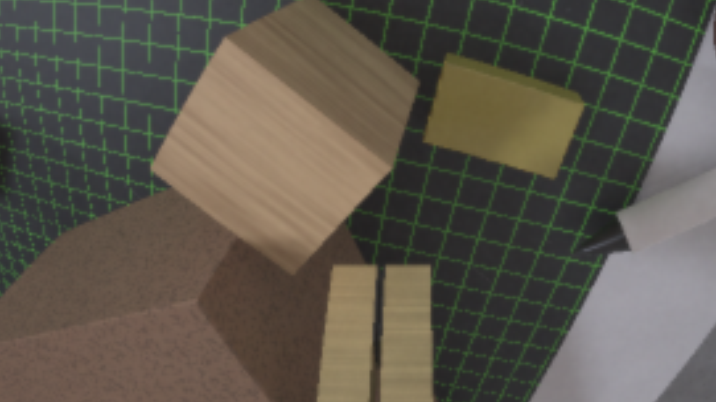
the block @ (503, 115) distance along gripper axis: 0.064 meters
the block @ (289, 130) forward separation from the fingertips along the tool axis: 0.018 meters
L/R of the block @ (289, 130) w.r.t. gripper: left
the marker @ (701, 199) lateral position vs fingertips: right 0.119 meters
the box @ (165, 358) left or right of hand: left
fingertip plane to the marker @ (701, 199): 0.048 meters
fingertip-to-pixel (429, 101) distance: 0.082 meters
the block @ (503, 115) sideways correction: right 0.039 meters
